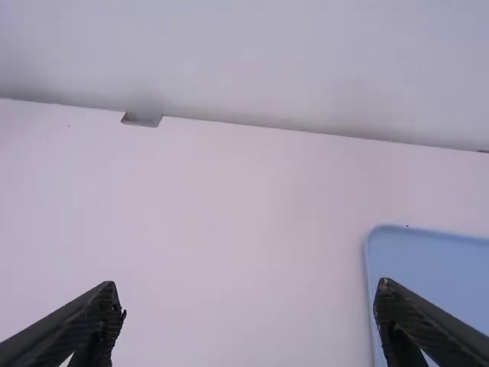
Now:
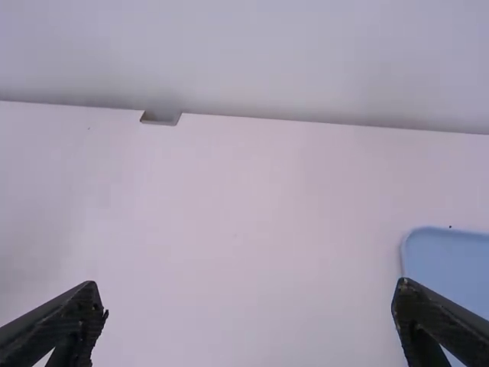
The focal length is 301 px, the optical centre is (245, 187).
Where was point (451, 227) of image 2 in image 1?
[407, 226]
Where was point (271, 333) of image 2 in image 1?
[244, 320]
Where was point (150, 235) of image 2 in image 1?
[129, 229]
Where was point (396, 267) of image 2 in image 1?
[359, 262]
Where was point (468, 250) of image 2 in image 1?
[421, 246]
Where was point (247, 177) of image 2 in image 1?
[224, 178]
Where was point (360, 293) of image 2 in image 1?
[326, 284]
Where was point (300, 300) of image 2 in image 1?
[271, 290]
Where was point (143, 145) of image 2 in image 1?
[123, 144]
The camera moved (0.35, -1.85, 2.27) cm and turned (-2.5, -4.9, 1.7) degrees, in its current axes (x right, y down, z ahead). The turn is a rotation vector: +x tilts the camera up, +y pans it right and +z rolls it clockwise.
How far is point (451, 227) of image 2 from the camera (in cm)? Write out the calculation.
Match in image 1: (407, 226)
Lens distortion: small
With the camera's turn undone = (407, 226) rotated by (2.5, 4.9, -1.7) degrees = (442, 209)
Parallax in y = 209 - 227 = -18 px
Pixels from centre = 209 - 187 = 22 px
Depth = (focal length * move down - pixels from centre * move ahead) / parallax = (301 * (-1.85) - 22 * 2.27) / (-18) = (-556.85 - 49.94) / (-18) = -606.79 / (-18) = 33.7 cm
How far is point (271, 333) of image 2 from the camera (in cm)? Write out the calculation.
Match in image 1: (244, 320)
Lens distortion: small
With the camera's turn undone = (244, 320) rotated by (2.5, 4.9, -1.7) degrees = (273, 305)
Parallax in y = 305 - 333 = -28 px
Pixels from centre = 305 - 187 = 118 px
Depth = (focal length * move down - pixels from centre * move ahead) / parallax = (301 * (-1.85) - 118 * 2.27) / (-28) = (-556.85 - 267.86) / (-28) = -824.71 / (-28) = 29.5 cm
